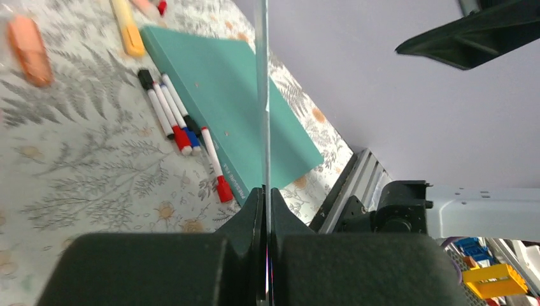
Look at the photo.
How far into the scene is pixel x=462, y=217, counting from the camera?
(A) 14 inches
(B) 8 inches
=> A
Looking at this photo, would you say pixel x=447, y=218 is nearer to the camera than pixel x=336, y=120?
(A) No
(B) Yes
=> B
For this image, is the camera closer to pixel x=329, y=129 or not, when compared with pixel x=134, y=102?
(A) Yes
(B) No
=> B
